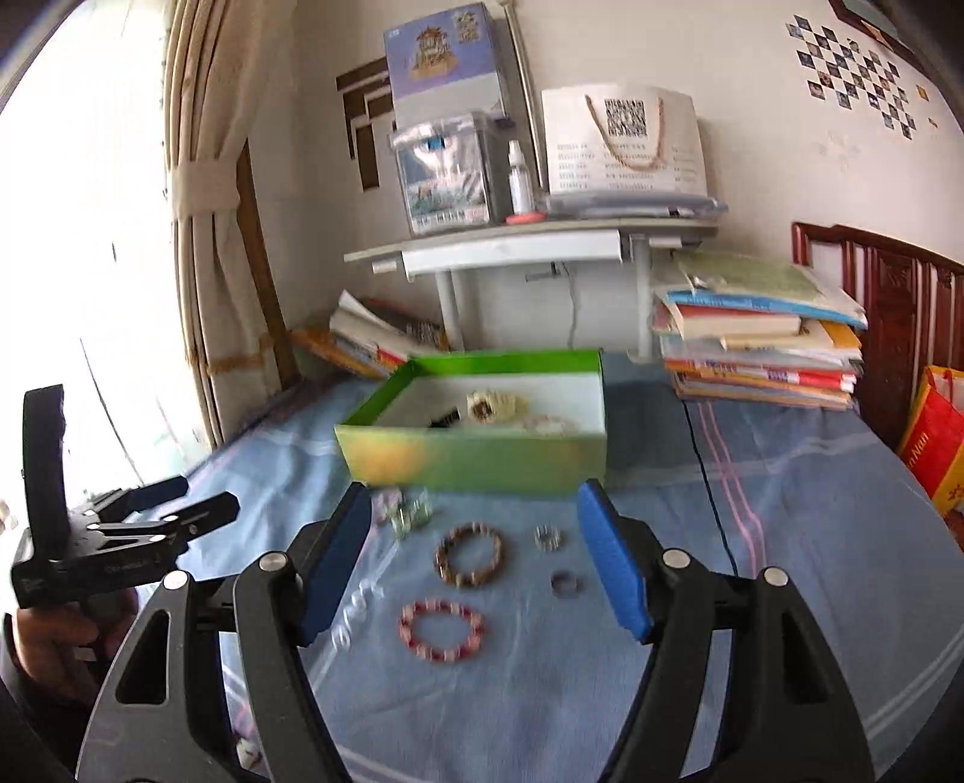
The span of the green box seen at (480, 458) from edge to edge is 30.4 cm.
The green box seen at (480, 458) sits 33.6 cm from the camera.
